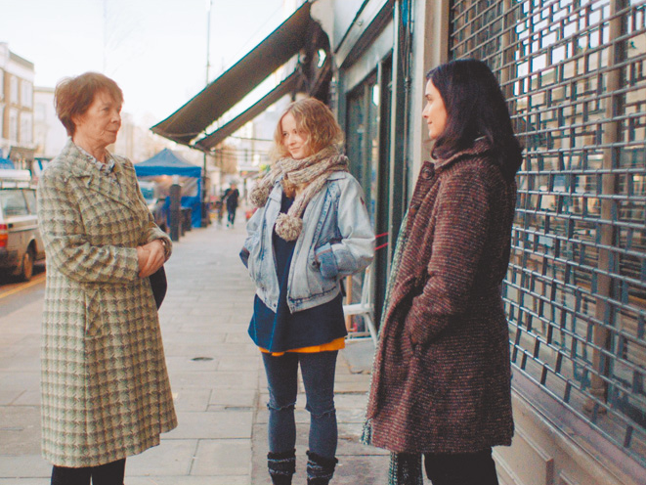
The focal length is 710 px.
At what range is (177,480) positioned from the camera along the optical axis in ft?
11.7

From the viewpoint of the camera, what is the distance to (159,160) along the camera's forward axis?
84.5ft

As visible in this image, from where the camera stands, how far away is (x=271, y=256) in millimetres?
3087

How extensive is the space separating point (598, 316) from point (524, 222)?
77cm

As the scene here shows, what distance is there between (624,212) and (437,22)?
8.18ft

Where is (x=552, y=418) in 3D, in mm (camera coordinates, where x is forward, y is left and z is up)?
(2824, -896, -690)

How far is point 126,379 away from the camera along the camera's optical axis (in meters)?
2.62

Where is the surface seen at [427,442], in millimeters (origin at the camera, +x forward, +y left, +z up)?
(2154, -313, -600)

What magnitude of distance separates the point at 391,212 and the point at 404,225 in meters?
3.72

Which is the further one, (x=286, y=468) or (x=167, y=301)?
(x=167, y=301)

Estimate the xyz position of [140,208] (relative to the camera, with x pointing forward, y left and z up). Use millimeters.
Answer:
(2812, 729, 134)

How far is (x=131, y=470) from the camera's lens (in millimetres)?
3696

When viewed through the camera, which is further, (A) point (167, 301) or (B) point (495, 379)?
(A) point (167, 301)

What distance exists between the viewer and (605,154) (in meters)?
2.54

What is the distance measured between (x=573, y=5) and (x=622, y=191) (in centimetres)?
82

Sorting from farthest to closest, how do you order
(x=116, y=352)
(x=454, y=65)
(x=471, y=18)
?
1. (x=471, y=18)
2. (x=116, y=352)
3. (x=454, y=65)

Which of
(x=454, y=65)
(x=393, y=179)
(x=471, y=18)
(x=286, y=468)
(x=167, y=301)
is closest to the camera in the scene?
(x=454, y=65)

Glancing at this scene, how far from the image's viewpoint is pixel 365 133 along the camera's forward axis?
27.5 feet

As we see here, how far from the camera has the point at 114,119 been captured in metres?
2.68

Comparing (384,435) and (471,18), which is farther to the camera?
(471,18)

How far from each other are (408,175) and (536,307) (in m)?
2.50

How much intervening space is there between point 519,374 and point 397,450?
4.41 ft

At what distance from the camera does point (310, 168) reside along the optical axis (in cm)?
307
